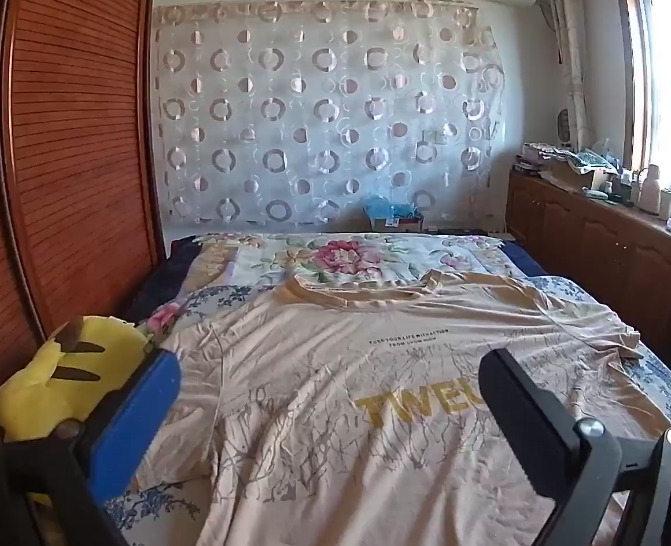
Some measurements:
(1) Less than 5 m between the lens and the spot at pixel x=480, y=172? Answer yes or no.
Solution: yes
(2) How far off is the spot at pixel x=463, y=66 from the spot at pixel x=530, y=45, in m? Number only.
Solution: 0.62
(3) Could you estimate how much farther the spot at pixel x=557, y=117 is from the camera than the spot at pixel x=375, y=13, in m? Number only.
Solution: 0.31
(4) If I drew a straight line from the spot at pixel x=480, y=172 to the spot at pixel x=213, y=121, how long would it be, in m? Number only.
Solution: 1.76
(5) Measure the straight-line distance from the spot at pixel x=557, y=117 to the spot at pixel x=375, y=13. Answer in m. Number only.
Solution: 1.49
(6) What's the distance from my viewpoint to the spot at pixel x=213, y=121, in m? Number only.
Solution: 1.96
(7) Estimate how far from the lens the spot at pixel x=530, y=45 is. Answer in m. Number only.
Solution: 1.84
